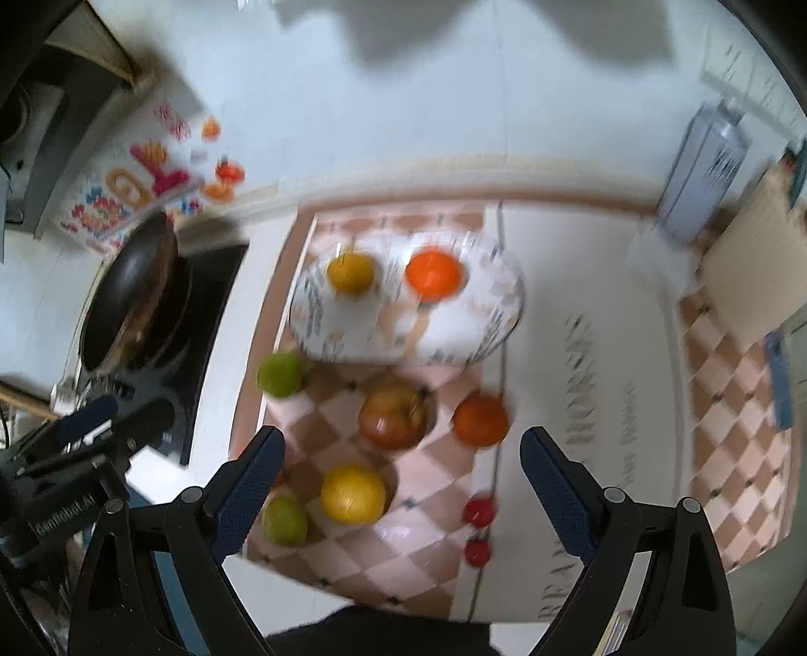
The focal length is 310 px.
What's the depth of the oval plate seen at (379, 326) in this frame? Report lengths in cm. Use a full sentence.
The oval plate seen at (379, 326) sits 36.5 cm from the camera.
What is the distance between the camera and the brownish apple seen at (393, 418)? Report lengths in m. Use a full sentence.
The brownish apple seen at (393, 418) has a depth from the camera of 0.274 m.
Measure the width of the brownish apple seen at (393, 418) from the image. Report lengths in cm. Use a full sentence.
The brownish apple seen at (393, 418) has a width of 6.6 cm.
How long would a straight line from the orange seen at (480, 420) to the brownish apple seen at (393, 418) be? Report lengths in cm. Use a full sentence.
As the crow flies, the orange seen at (480, 420) to the brownish apple seen at (393, 418) is 7.7 cm.
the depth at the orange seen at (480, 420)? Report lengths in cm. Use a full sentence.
The estimated depth of the orange seen at (480, 420) from the camera is 26.0 cm.
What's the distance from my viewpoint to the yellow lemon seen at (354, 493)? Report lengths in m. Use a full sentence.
The depth of the yellow lemon seen at (354, 493) is 0.259 m.
